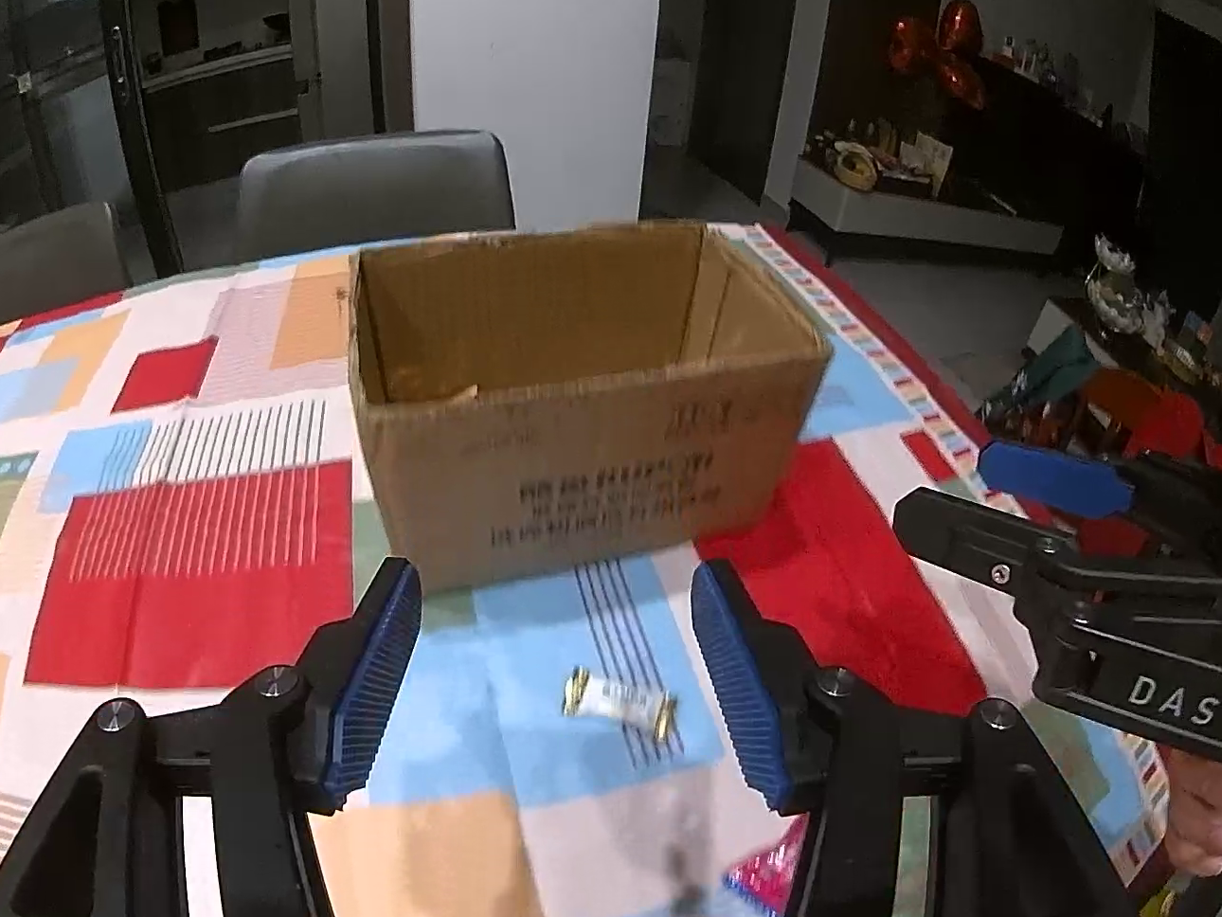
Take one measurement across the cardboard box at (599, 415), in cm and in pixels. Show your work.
True size ≈ 19.9 cm
Opposite edges: (566, 233), (624, 553)
Apparent size = sqrt((624 - 566)^2 + (553 - 233)^2) = 325 px
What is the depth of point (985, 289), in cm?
237.8
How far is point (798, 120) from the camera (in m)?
2.294
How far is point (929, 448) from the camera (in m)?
0.439
